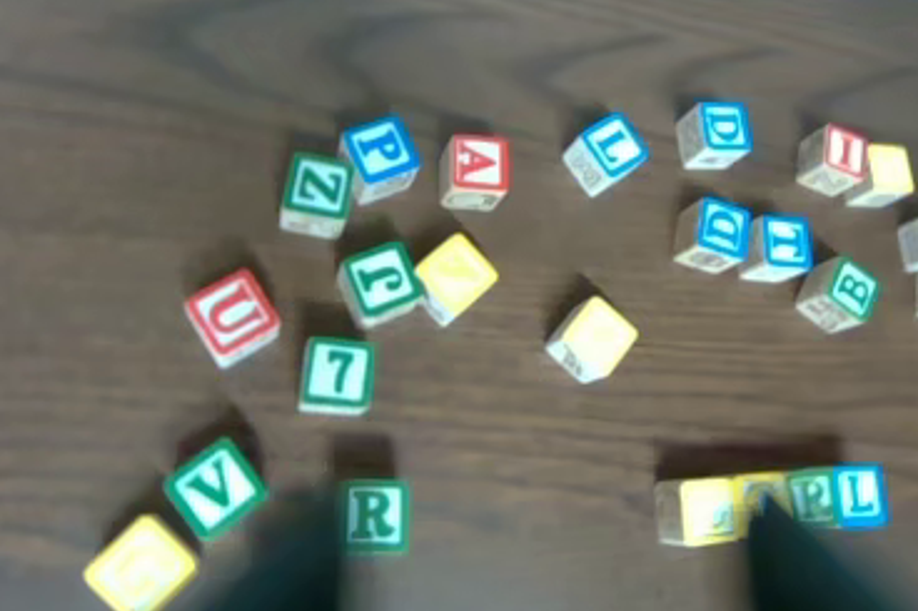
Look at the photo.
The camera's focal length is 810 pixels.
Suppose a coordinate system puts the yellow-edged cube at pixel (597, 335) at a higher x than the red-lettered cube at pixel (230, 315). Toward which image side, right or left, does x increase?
right
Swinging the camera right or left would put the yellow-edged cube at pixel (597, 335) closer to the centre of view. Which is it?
right
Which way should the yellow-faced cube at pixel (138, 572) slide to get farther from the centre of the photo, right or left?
left
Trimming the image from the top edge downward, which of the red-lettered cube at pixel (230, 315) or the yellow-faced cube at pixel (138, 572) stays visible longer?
the yellow-faced cube
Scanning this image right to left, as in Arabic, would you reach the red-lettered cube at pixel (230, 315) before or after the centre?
after
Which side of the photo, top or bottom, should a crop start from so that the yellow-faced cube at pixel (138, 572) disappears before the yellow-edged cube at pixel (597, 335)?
bottom
